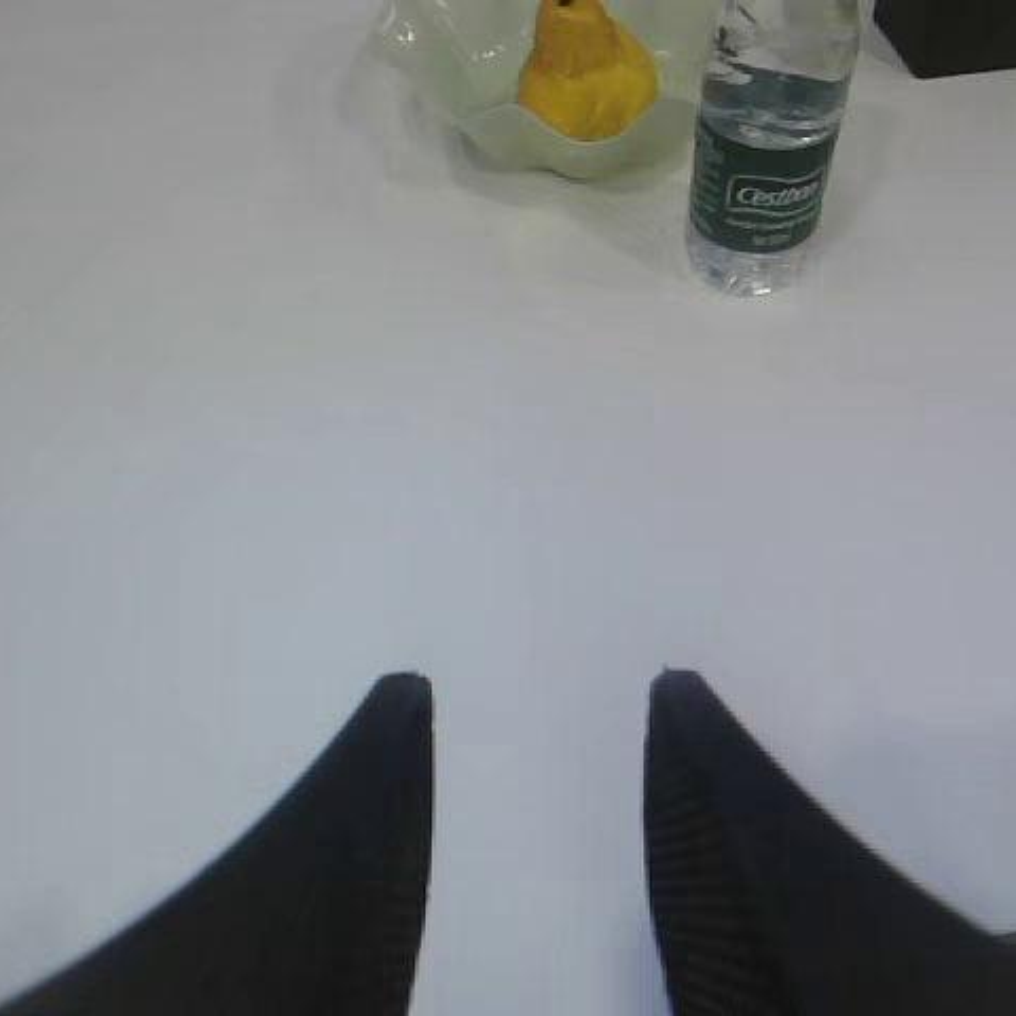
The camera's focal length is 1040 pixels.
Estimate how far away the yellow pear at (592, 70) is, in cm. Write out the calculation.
True size ≈ 6.6 cm
Endpoints: (531, 54), (656, 88)
Size in the image = √((656 − 531)² + (88 − 54)²) = 130 px
Depth = focal length × true size / size in the image = 1040 × 6.6 / 130 = 52.8 cm
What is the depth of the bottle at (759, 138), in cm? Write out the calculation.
True size ≈ 5.5 cm
Endpoints: (700, 125), (830, 155)
Size in the image = √((830 − 700)² + (155 − 125)²) = 133 px
Depth = focal length × true size / size in the image = 1040 × 5.5 / 133 = 43.0 cm
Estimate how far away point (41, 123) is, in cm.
60.2
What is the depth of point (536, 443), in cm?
43.9
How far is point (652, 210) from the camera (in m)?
0.535
